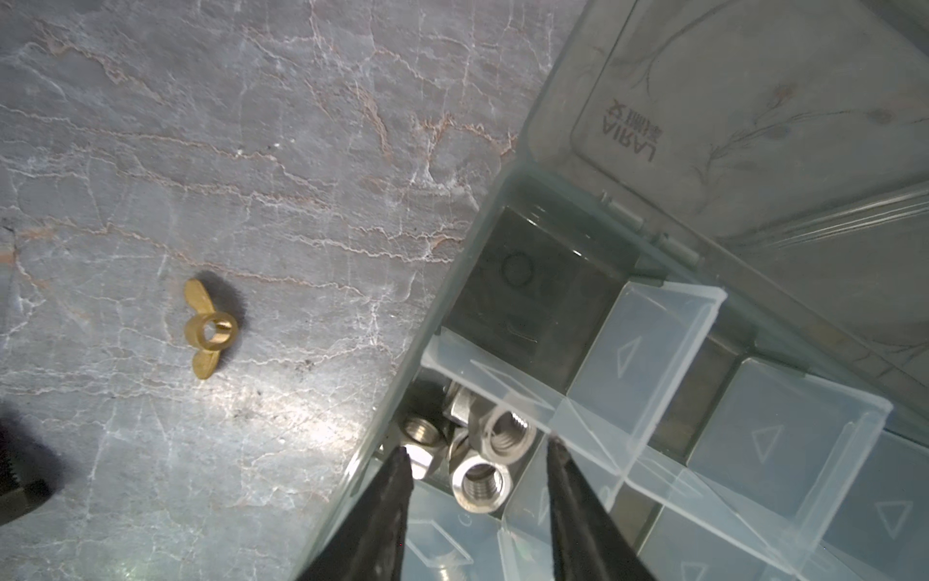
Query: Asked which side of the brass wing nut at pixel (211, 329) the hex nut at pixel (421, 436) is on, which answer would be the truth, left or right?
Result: right
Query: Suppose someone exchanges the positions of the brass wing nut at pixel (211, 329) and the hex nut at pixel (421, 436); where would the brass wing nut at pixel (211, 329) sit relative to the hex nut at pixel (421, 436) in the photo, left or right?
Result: right
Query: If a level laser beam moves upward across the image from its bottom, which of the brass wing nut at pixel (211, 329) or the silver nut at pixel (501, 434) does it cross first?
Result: the silver nut
